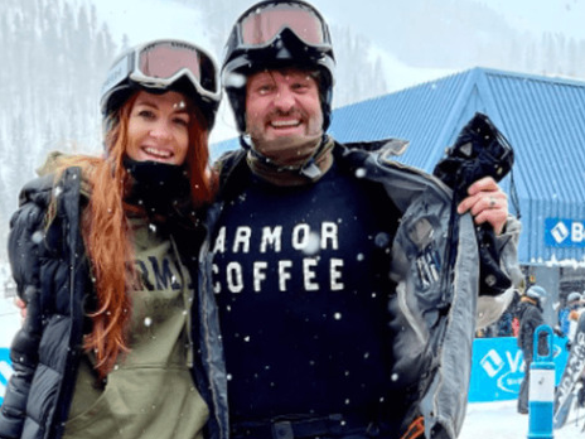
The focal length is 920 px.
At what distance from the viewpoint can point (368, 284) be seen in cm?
296

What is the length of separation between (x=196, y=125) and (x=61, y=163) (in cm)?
45

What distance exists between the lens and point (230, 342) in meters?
2.95

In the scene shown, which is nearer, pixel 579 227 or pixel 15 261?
pixel 15 261

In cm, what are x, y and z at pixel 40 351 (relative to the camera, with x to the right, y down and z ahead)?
(-75, 39, 274)

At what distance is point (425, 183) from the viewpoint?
2913 mm

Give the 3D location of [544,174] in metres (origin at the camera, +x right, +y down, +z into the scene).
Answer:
(6.63, -1.18, 24.27)

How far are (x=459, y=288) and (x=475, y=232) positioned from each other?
196mm

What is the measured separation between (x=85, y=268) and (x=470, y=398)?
41.4ft

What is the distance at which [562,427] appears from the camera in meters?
12.5

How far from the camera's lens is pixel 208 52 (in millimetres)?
3052

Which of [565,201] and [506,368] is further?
[565,201]

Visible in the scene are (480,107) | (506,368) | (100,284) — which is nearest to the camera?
(100,284)

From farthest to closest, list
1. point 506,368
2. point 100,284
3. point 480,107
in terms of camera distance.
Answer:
point 480,107 > point 506,368 > point 100,284

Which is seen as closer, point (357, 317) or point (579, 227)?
point (357, 317)

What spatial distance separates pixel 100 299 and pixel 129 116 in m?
0.62

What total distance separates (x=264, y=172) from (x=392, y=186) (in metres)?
0.44

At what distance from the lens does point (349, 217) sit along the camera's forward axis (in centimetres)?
301

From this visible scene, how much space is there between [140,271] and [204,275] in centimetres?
20

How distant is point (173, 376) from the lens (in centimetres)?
279

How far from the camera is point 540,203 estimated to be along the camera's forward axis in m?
23.6

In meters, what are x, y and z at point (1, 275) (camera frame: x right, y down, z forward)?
(-22.01, 4.25, 69.50)

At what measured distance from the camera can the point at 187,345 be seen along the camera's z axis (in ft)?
9.24
